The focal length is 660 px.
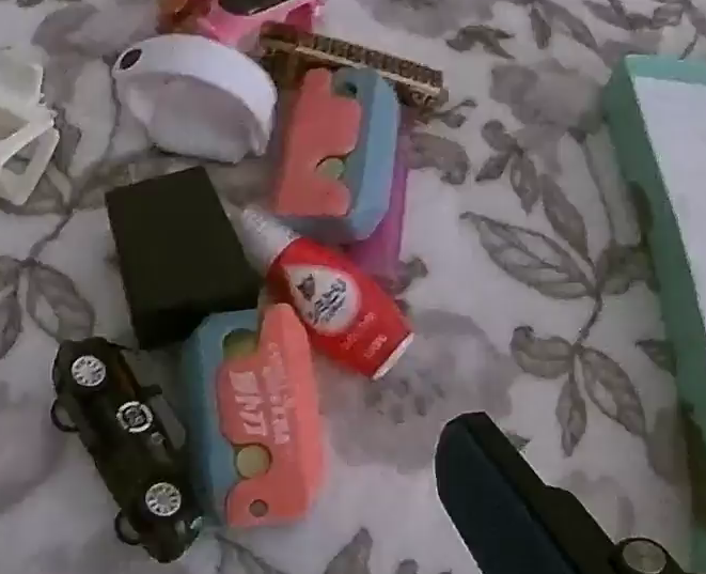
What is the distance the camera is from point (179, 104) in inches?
9.59

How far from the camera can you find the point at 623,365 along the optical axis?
0.847 ft

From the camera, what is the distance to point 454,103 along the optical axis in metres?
0.294

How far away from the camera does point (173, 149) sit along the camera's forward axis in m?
0.254

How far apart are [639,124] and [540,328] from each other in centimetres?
10.4

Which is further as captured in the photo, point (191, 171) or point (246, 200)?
point (246, 200)

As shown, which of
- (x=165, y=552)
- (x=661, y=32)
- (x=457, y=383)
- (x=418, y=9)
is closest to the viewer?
(x=165, y=552)

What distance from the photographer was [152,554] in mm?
183

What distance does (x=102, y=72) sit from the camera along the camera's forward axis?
10.48 inches

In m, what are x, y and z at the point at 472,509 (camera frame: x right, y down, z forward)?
(0.022, 0.037, 0.107)

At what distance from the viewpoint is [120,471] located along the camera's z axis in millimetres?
181

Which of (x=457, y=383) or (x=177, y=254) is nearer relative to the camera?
(x=177, y=254)

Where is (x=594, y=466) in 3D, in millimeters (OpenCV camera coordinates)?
(98, 69, 239)

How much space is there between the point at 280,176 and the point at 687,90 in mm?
230

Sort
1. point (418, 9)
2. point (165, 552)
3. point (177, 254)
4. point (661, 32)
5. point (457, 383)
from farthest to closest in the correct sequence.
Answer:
point (661, 32) → point (418, 9) → point (457, 383) → point (177, 254) → point (165, 552)

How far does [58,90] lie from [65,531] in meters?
0.186

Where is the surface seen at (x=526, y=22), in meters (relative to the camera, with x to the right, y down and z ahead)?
(0.100, -0.135, 0.326)

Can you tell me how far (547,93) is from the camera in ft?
1.011

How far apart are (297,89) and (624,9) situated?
0.731 ft

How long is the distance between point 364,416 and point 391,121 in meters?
0.111

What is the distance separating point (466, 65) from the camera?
30.4 centimetres

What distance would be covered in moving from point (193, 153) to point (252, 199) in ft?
0.102

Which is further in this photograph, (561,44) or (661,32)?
(661,32)
